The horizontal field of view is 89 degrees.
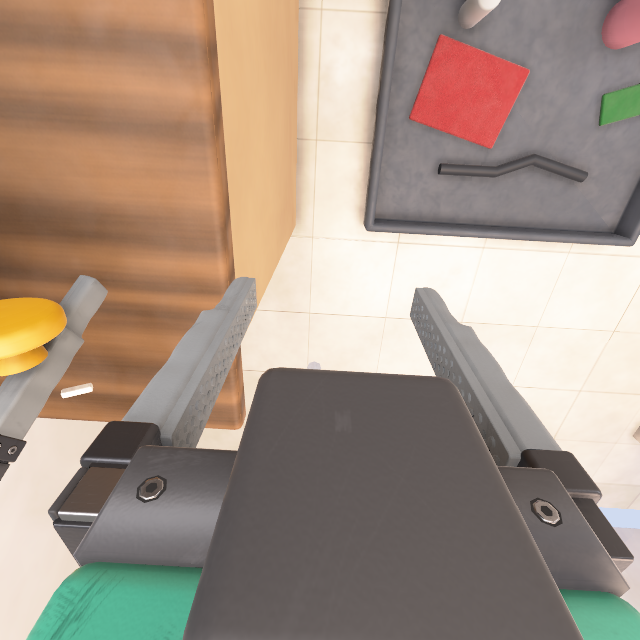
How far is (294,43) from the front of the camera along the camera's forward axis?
0.800 meters

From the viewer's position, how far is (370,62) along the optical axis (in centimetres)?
89.7

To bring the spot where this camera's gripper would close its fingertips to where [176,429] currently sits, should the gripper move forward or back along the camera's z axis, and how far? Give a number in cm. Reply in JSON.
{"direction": "back", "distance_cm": 8.8}

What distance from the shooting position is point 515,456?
0.078m

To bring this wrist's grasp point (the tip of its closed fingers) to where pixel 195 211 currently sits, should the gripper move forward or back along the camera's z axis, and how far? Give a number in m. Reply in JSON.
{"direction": "forward", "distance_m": 0.071}

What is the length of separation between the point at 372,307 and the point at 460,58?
0.780 m

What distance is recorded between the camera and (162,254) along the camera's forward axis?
0.838 feet

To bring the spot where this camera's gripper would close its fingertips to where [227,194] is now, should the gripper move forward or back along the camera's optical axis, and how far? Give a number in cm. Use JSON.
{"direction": "forward", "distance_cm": 8.1}

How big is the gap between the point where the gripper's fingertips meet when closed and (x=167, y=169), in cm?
15.9

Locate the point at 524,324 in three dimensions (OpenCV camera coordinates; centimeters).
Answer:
(80.4, 1.8, 126.6)

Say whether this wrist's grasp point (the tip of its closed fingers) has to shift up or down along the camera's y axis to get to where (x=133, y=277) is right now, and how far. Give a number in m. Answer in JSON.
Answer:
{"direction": "up", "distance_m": 0.023}

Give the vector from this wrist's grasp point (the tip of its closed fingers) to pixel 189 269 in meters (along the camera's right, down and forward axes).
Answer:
(-0.113, -0.029, 0.093)

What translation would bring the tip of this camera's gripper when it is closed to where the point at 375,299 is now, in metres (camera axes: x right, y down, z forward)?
(0.206, -0.067, 1.068)

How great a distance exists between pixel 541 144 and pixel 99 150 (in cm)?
117.4

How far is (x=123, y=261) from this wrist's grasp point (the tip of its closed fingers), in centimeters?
19.2

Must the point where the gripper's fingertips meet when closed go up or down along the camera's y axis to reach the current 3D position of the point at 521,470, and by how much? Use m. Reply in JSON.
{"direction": "down", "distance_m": 0.041}

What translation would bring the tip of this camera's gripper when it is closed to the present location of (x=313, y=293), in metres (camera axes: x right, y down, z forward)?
(-0.032, -0.089, 1.065)

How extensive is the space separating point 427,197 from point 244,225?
0.812 meters

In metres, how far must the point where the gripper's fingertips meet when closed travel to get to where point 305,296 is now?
1.077

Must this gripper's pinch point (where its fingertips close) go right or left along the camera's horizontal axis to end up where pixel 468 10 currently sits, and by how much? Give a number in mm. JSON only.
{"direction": "right", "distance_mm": 348}
